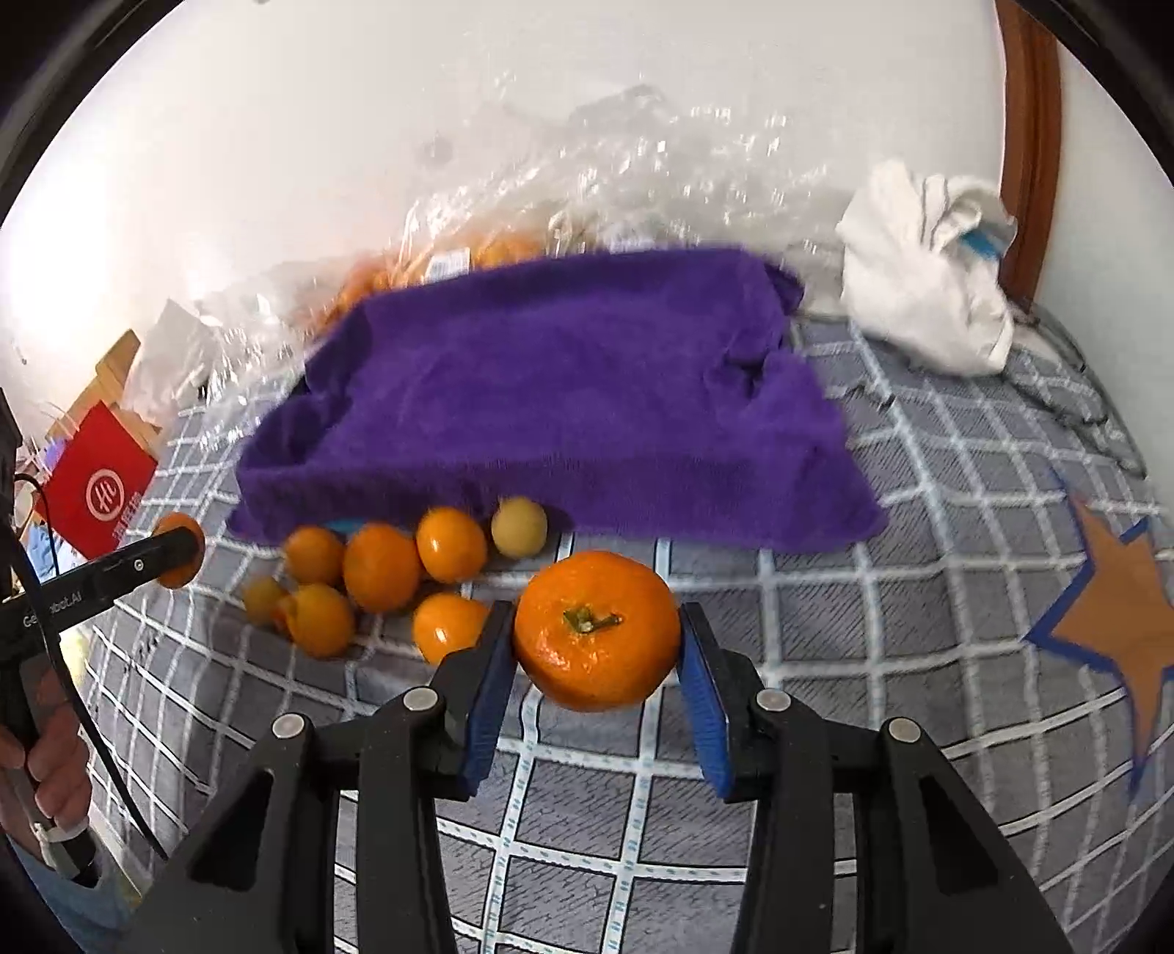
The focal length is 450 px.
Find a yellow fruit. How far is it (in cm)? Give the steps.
Position in the image: (519, 521)
Opposite edges: (519, 497), (519, 558)
Span in the image = 558 − 497 = 61 px
True span ≈ 2.6 cm
Distance from the camera = focal length × true span / span in the image = 450 × 2.6 / 61 = 19.2 cm
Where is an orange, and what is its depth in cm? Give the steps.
Position in the image: (596, 624)
Opposite edges: (514, 631), (679, 631)
Span in the image = 679 − 514 = 165 px
True span ≈ 3.9 cm
Distance from the camera = focal length × true span / span in the image = 450 × 3.9 / 165 = 10.6 cm
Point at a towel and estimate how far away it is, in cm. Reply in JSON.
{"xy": [637, 392], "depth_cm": 24.4}
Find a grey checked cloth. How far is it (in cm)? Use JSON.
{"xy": [596, 839], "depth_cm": 12.0}
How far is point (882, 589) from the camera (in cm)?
15.3
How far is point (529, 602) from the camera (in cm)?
10.7
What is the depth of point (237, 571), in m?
0.22
